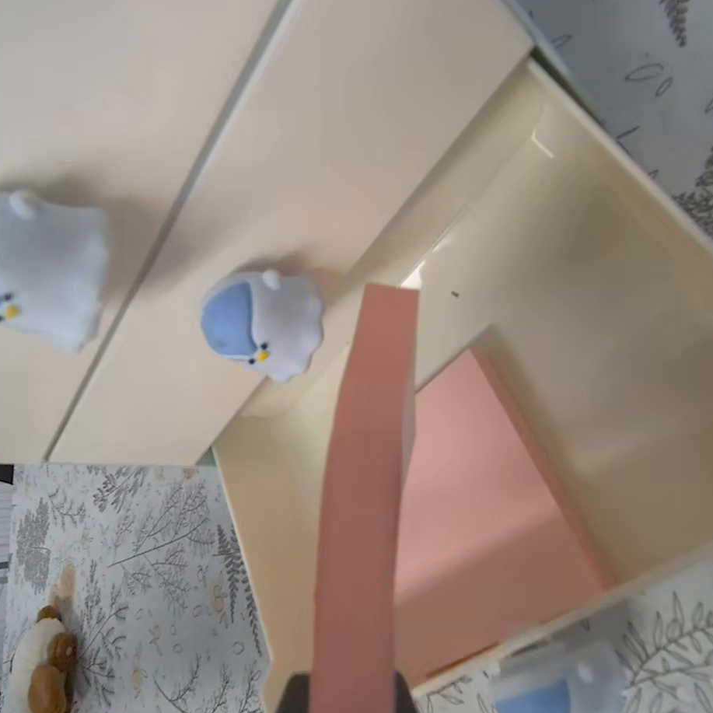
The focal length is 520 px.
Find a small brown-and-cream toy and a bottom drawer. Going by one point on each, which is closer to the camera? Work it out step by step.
Small brown-and-cream toy: at (43, 666), depth ≈ 41.1 cm
Bottom drawer: at (701, 427), depth ≈ 13.5 cm
Comparison: 13.5 < 41.1
Closer to the camera: bottom drawer
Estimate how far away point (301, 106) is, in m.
0.108
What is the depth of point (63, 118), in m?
0.092
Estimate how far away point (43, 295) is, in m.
0.096
